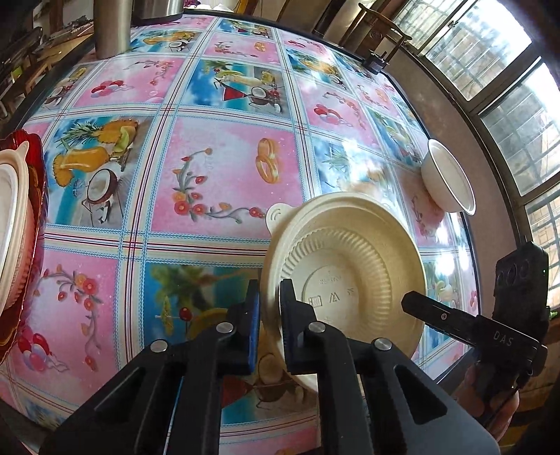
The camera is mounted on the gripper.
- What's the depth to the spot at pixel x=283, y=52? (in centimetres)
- about 30.7cm
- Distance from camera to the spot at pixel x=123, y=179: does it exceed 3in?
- yes
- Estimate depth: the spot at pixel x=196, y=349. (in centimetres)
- about 6.4cm
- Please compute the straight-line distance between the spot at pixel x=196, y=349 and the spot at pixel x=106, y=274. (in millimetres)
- about 105mm
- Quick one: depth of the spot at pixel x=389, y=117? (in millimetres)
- about 348mm
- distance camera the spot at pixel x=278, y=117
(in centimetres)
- about 22.2cm
